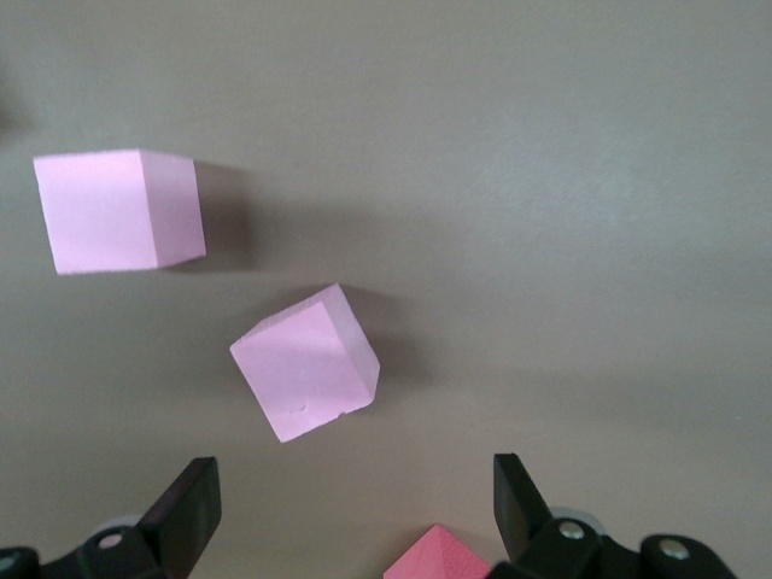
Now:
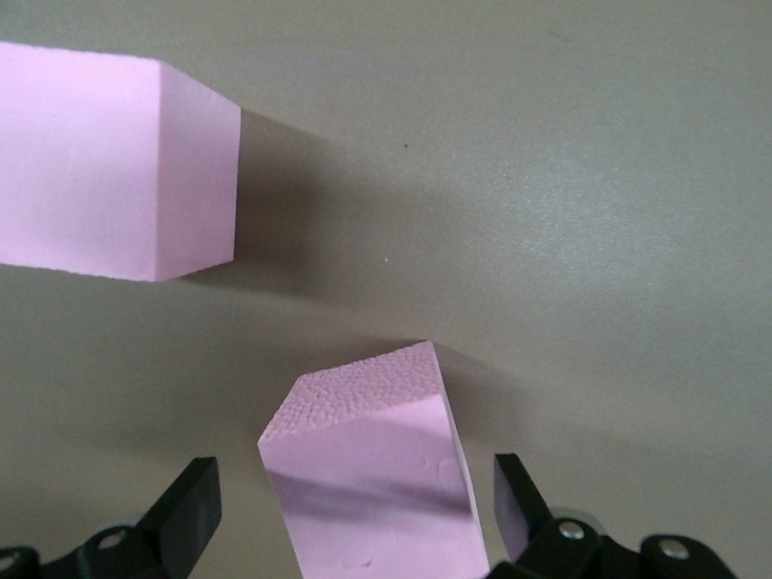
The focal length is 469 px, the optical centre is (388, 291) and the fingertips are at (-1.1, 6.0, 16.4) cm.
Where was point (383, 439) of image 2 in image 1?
[296, 332]
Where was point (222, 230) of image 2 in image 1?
[195, 236]
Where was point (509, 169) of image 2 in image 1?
[363, 168]
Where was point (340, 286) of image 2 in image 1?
[275, 259]
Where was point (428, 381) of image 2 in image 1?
[321, 297]
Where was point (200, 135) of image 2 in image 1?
[169, 182]
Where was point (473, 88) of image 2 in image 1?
[331, 122]
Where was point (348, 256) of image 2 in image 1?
[276, 239]
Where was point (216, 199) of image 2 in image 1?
[187, 218]
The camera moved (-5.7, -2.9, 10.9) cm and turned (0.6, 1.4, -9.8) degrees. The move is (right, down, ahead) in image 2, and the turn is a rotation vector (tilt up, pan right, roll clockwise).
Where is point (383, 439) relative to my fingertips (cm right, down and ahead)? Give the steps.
Match in image 1: (296, 332)
Lens distortion: small
Corrected for the turn = (296, 332) rotated by (-0.6, -1.4, 9.8) degrees = (278, 320)
Parallax in y = 320 − 439 = -119 px
Pixels from centre = 320 − 291 = 29 px
Depth = (focal length × move down − pixels from centre × move ahead) / parallax = (469 × (-2.9) − 29 × 10.9) / (-119) = (-1360.1 − 316.1) / (-119) = -1676.2 / (-119) = 14.1 cm
Right of the camera = (x − centre x) × depth / focal length = (383 − 388) × 14.1 / 469 = -0.2 cm
Down from the camera = (y − centre y) × depth / focal length = (439 − 291) × 14.1 / 469 = 4.4 cm
Offset = (right, down, depth) − fingertips = (-0.2, 4.4, 14.1) − (-1.1, 6.0, 16.4) = (0.9, -1.6, -2.3) cm
If I closed now, would that point be between the fingertips? maybe
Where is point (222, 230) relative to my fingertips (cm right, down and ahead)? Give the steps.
Match in image 1: (195, 236)
Lens distortion: small, but the shift is too small to rely on once the turn is undone
Depth by eye ≈ 18.1 cm
Right of the camera = (x − centre x) × depth / focal length = (222 − 388) × 18.1 / 469 = -6.4 cm
Down from the camera = (y − centre y) × depth / focal length = (230 − 291) × 18.1 / 469 = -2.4 cm
Offset = (right, down, depth) − fingertips = (-6.4, -2.4, 18.1) − (-1.1, 6.0, 16.4) = (-5.3, -8.4, 1.7) cm
If I closed now, would that point be between the fingertips? no
